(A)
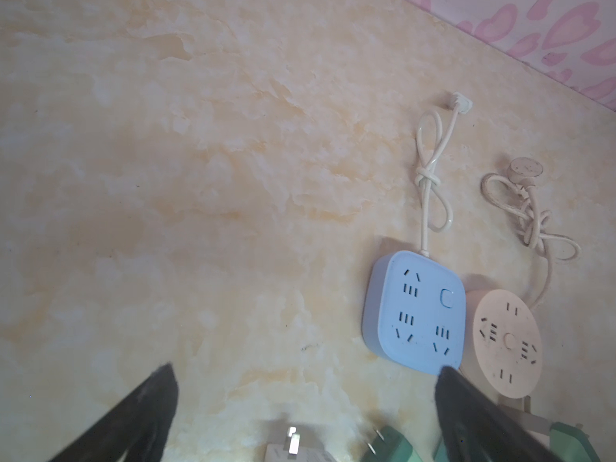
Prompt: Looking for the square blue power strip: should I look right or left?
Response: right

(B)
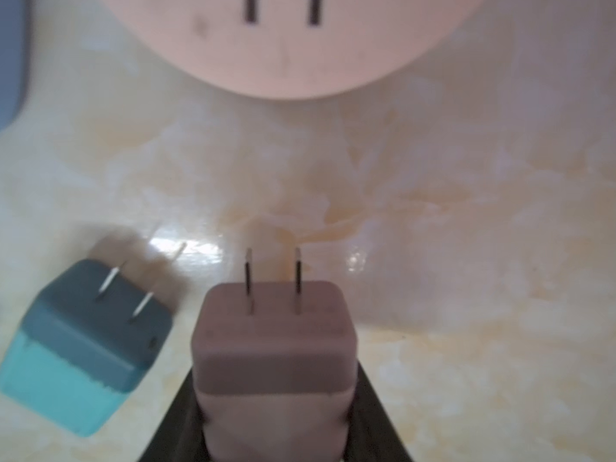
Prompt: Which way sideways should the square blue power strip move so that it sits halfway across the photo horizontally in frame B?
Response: right

